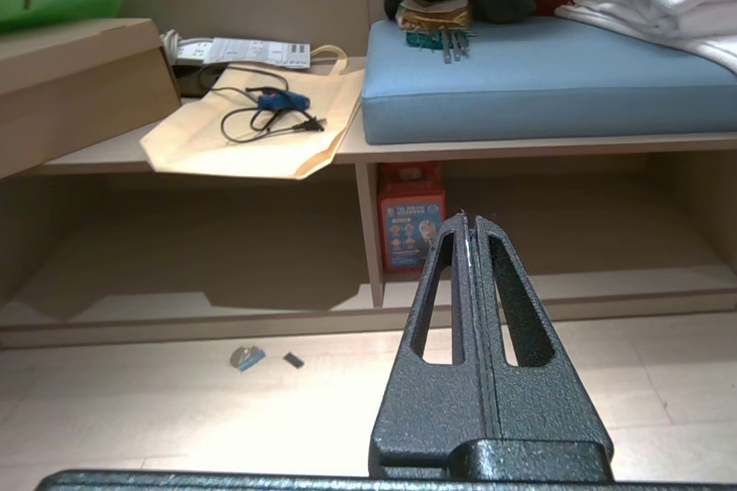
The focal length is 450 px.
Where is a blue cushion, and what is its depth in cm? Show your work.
Position in the image: (557, 79)
Edge pixels: (364, 83), (733, 73)
Apparent span = sqrt((733 - 364)**2 + (83 - 73)**2) = 369 px
Physical span ~ 56.9 cm
Depth = focal length * physical span / apparent span = 450 * 56.9 / 369 = 69.4 cm
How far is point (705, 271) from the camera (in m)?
0.963
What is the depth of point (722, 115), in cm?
69.8
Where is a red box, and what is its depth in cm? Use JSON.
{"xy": [411, 206], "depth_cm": 87.2}
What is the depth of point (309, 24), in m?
0.995
